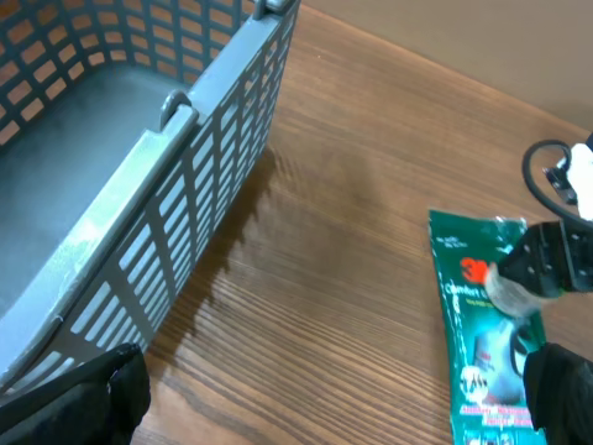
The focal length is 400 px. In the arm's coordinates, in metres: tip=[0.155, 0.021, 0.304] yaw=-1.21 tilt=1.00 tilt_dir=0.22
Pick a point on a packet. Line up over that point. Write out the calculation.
Packet: at (493, 339)
Spot straight below the gripper: (265, 431)
Gap right in the picture ≈ 0.240 m
Gap up in the picture ≈ 0.094 m
Picture right, in the arm's axes = (cos(yaw), sin(yaw)) = (cos(-1.21), sin(-1.21)) = (0.353, -0.936)
Picture up, in the arm's axes = (-sin(yaw), cos(yaw)) = (0.936, 0.353)
Move = gap right × picture right + gap up × picture up = 0.240 × (0.353, -0.936) + 0.094 × (0.936, 0.353) = (0.173, -0.191) m
New position = tip + move = (0.155, 0.021) + (0.173, -0.191) = (0.328, -0.170) m
Length of the move = √(0.173² + (-0.191)²) = 0.258 m
Already lined up (within 0.02 m)? 0.258 ≥ 0.02, so no
